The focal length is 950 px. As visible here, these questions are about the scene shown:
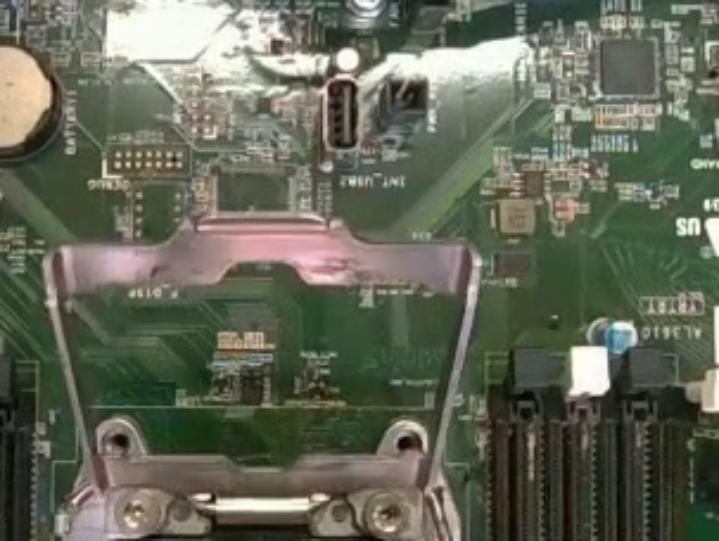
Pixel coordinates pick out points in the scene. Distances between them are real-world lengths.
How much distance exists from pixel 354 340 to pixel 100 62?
7.4 centimetres

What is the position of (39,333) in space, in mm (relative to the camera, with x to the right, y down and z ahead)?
(-62, 12, 176)

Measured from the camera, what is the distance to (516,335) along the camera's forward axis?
0.19 m

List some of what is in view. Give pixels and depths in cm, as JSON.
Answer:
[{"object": "cpu cover", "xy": [259, 240], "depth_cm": 18.2}]

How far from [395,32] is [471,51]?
15 millimetres

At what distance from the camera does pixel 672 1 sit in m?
0.20

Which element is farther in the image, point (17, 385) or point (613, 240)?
point (613, 240)

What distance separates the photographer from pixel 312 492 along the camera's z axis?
175mm

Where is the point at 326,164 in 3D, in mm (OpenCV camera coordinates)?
(-7, -21, 186)

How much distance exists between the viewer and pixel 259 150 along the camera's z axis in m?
0.18

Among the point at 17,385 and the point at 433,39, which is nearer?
the point at 17,385

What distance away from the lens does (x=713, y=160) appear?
194mm

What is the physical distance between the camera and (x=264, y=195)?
18.4cm

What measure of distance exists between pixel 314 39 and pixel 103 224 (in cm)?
5.5

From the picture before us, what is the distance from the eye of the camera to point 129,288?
179 mm

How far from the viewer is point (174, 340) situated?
7.05 inches

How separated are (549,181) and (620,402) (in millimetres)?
45
